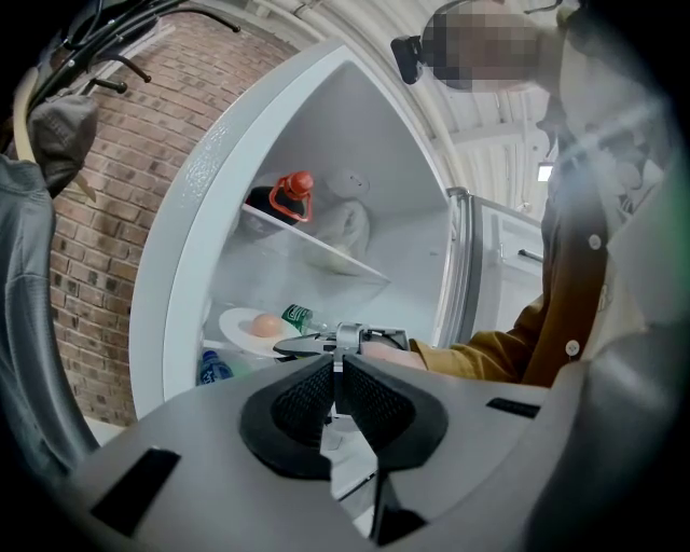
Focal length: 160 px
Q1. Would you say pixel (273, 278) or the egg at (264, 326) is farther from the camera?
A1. Pixel (273, 278)

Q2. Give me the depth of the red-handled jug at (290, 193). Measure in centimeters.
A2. 20.7 cm

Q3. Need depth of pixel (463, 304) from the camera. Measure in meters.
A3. 0.313 m

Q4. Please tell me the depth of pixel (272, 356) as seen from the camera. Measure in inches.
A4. 8.3 in

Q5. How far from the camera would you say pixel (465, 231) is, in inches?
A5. 13.6 in

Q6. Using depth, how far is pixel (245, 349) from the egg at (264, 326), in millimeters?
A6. 55 mm

